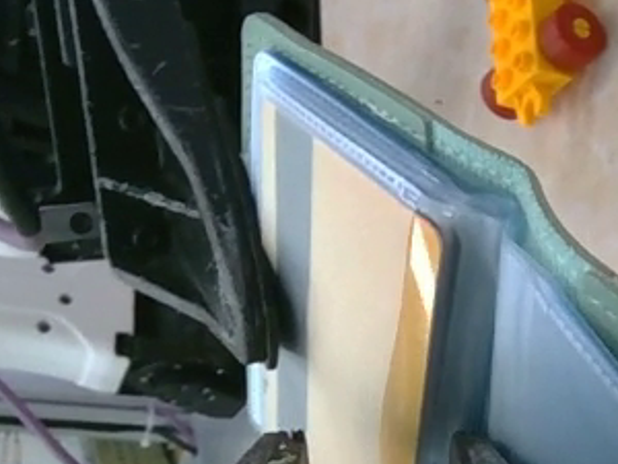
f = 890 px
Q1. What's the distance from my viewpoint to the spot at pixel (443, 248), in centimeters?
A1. Close to 12.4 centimeters.

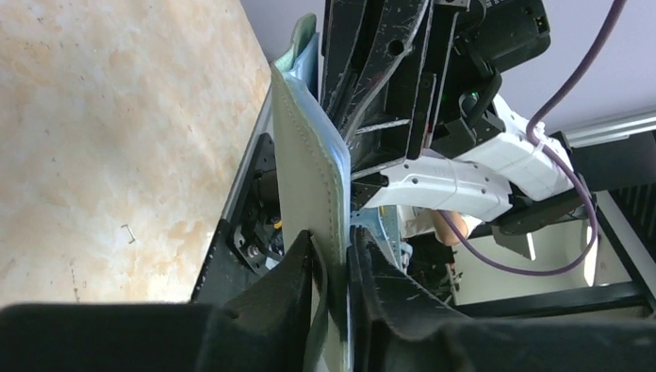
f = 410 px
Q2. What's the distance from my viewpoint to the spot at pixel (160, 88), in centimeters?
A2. Close to 37.1 centimeters.

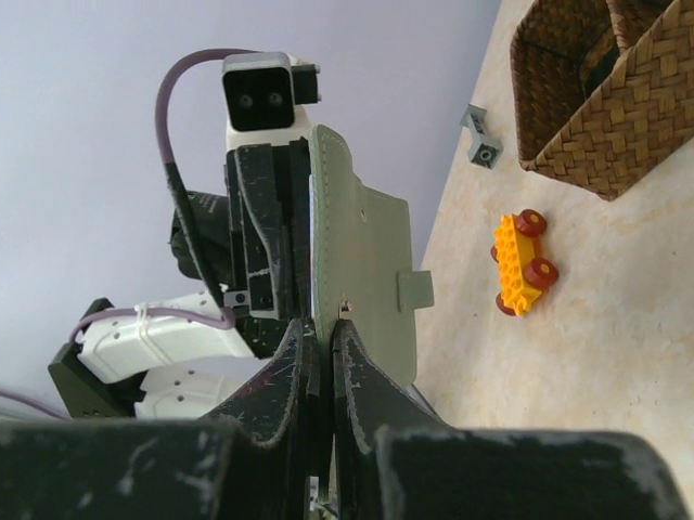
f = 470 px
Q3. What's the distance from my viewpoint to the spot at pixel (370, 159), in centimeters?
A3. Close to 84.0 centimeters.

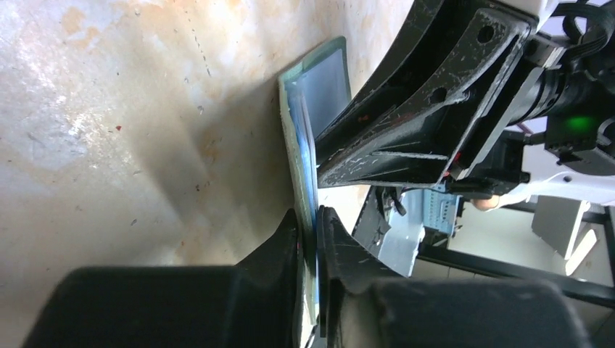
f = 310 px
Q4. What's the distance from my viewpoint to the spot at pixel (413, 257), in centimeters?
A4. Close to 85.3 centimeters.

